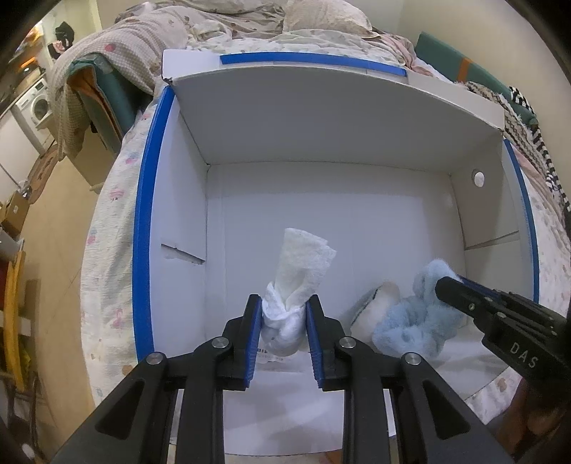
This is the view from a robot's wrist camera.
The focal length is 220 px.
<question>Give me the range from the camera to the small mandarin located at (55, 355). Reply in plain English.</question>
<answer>There isn't a small mandarin in this view.</answer>
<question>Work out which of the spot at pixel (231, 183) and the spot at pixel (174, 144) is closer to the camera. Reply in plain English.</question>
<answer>The spot at pixel (174, 144) is closer to the camera.</answer>
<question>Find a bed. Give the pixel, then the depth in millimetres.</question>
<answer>(110, 200), 232 mm</answer>
